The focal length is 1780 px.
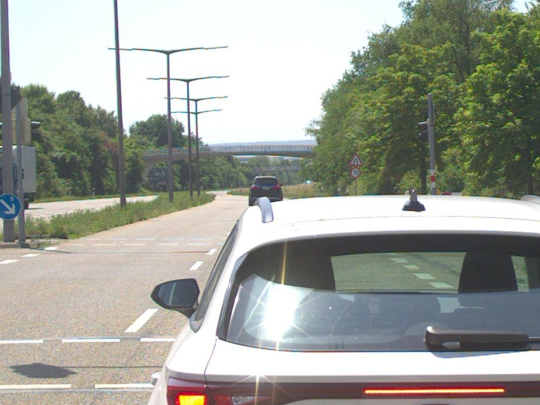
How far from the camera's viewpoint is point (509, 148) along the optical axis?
64957mm

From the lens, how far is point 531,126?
6316 centimetres

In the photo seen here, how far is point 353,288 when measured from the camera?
16.0 ft

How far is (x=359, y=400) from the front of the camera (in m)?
4.77

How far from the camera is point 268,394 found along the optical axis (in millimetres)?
5601

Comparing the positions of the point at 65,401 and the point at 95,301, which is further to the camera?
the point at 95,301

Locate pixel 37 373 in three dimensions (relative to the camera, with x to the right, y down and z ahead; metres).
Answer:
(-1.80, 1.32, 13.78)

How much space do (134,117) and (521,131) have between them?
15894 mm

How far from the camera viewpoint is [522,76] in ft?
214

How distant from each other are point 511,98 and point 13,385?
179 feet

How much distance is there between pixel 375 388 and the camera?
4.76m

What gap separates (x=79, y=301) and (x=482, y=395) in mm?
17319

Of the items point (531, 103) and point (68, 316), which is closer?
point (68, 316)

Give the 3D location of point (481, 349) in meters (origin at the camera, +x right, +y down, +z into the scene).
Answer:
(0.58, 0.40, 4.85)

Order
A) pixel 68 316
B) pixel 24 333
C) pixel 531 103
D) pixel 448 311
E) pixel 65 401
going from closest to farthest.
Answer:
1. pixel 448 311
2. pixel 65 401
3. pixel 24 333
4. pixel 68 316
5. pixel 531 103

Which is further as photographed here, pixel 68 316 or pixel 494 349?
pixel 68 316

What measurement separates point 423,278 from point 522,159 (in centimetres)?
6257

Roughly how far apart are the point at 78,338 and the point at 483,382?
12259 mm

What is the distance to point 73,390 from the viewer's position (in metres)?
12.7

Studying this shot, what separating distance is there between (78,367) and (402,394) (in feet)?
32.1

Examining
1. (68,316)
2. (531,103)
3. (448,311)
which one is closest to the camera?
(448,311)

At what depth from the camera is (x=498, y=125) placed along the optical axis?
209 ft

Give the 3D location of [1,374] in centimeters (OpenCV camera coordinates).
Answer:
(-208, 132, 1382)
